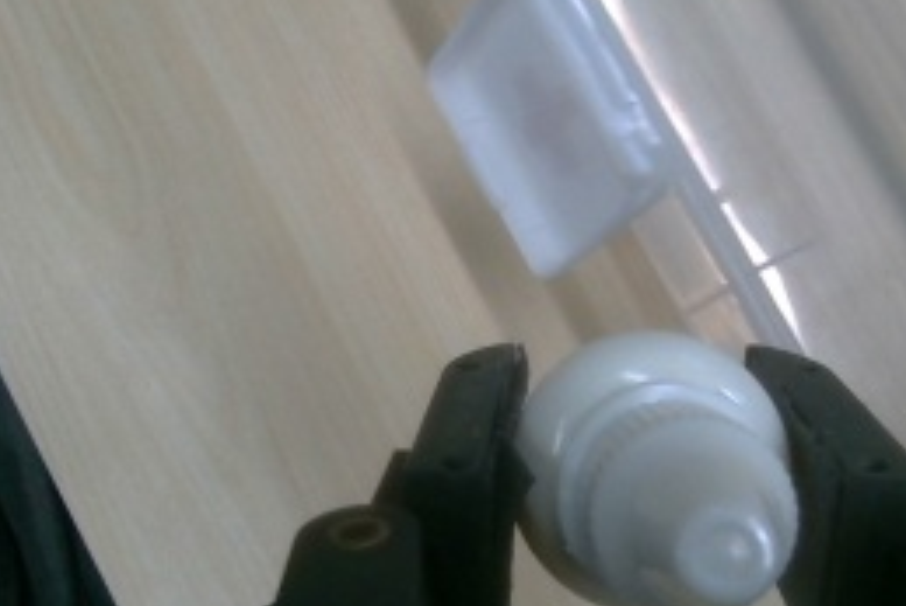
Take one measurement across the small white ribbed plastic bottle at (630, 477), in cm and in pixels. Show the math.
Physical size ≈ 2.7 cm
Opposite edges: (531, 482), (790, 471)
Size in the image = √((790 - 531)² + (482 - 471)²) = 259 px
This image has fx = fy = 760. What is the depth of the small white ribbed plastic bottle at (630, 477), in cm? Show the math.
Distance from the camera = focal length · physical size / size in the image = 760 · 2.7 / 259 = 7.9 cm
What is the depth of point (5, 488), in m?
0.34
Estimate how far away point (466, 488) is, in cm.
7.4
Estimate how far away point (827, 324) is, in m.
0.26
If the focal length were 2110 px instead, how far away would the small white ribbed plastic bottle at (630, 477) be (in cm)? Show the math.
Distance from the camera = focal length · physical size / size in the image = 2110 · 2.7 / 259 = 22.0 cm
